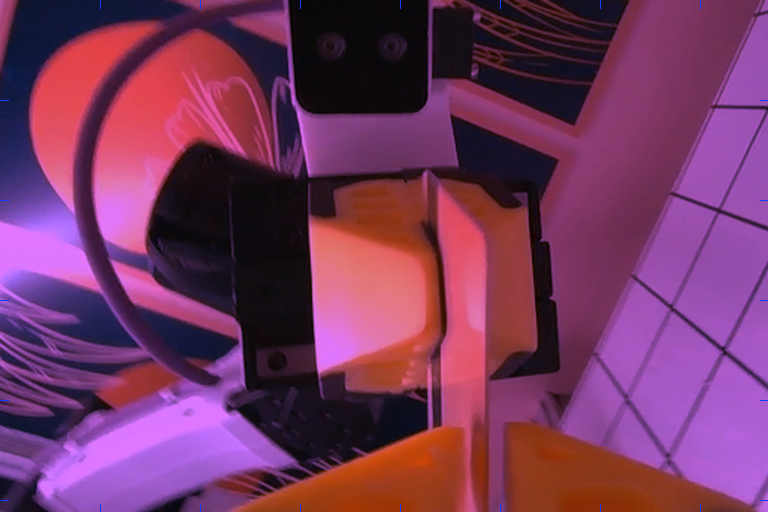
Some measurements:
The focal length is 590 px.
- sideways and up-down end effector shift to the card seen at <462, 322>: Left: 0.4 centimeters / up: 1.6 centimeters.
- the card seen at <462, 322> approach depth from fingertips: 1.4 centimeters.
